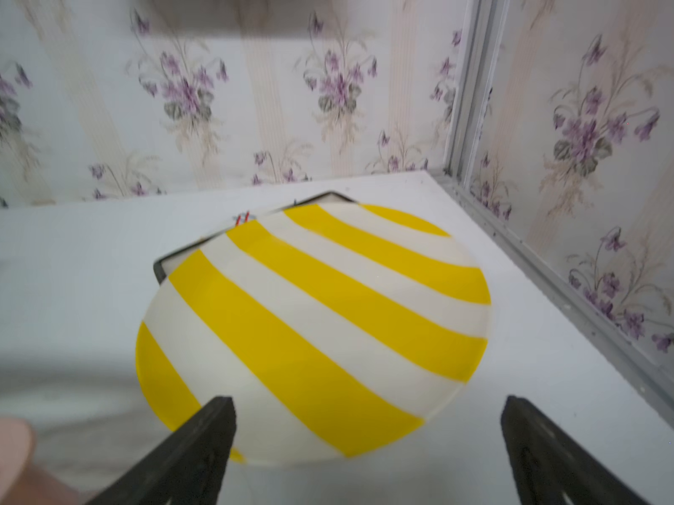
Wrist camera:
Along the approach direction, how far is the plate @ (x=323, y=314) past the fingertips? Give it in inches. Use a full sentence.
Looking down the gripper's axis, the fingertips are behind the plate @ (x=323, y=314) by 4.8 in.
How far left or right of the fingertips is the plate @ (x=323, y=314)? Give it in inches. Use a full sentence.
Centering the tool tip on the plate @ (x=323, y=314) calls for a sideways translation of 1.4 in left.
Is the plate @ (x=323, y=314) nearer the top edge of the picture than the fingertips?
Yes.
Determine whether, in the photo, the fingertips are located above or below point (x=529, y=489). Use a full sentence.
In the photo, the fingertips are above point (x=529, y=489).
